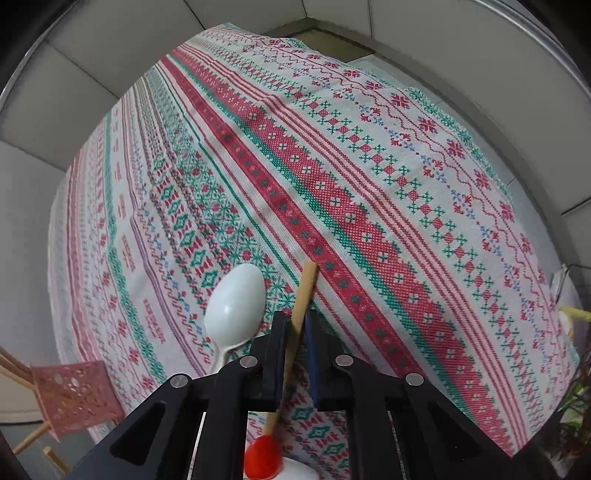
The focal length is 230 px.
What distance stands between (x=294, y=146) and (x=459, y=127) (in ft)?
0.45

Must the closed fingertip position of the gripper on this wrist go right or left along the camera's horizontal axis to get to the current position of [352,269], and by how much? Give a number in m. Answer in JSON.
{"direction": "right", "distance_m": 0.031}

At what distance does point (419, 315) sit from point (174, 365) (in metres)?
0.17

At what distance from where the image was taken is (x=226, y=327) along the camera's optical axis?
0.13 meters

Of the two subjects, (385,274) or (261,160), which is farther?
(261,160)

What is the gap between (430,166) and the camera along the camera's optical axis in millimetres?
123

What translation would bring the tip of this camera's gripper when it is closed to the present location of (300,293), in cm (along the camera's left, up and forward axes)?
(-0.1, 1.7, 0.0)

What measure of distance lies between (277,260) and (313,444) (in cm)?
12.7

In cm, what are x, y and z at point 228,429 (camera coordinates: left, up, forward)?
(1.8, -4.6, 4.7)

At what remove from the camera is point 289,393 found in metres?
0.12

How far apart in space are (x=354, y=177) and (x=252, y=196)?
2.69 inches

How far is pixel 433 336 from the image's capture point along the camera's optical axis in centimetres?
11.1

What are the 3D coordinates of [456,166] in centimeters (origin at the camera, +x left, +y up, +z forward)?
(-11.0, 6.4, 11.9)

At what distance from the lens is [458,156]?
0.12 metres

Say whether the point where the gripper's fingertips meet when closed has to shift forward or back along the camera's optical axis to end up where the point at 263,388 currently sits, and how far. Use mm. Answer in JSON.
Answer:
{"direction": "back", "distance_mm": 60}

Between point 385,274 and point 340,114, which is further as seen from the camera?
point 340,114

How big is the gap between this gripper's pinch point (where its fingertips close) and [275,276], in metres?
0.03

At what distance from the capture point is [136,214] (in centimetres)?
17.4

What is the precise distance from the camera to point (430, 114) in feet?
0.43

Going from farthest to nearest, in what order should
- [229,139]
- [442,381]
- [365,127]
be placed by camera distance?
[229,139]
[365,127]
[442,381]

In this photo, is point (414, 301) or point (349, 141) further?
point (349, 141)

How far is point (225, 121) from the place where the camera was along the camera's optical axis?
172mm

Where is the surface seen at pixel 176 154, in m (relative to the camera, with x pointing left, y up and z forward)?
(0.118, 0.103, 0.183)

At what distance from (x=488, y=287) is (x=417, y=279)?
54 millimetres

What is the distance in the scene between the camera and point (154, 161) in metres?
0.19

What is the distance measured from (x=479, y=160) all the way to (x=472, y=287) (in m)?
0.10

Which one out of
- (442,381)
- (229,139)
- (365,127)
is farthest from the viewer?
(229,139)
